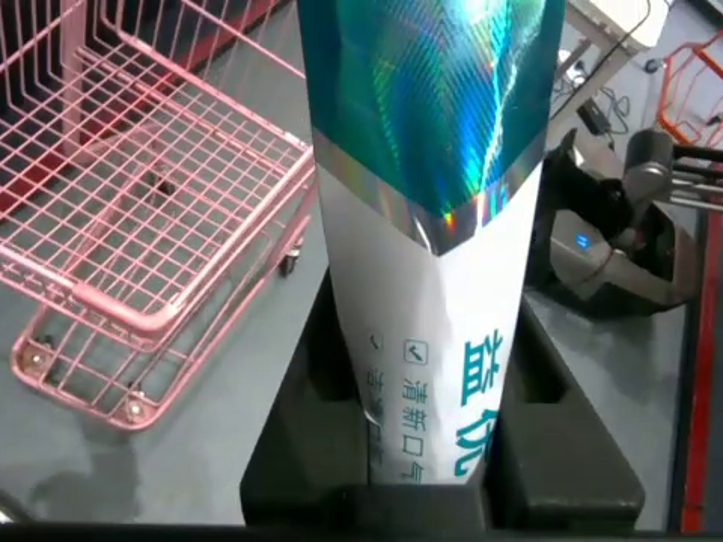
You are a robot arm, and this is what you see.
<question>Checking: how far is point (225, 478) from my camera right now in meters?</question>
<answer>About 1.07 m.</answer>
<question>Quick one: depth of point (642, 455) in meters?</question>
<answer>About 1.47 m.</answer>
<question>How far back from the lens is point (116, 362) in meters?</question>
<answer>About 1.05 m.</answer>
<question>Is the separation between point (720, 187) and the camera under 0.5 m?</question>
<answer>No.</answer>
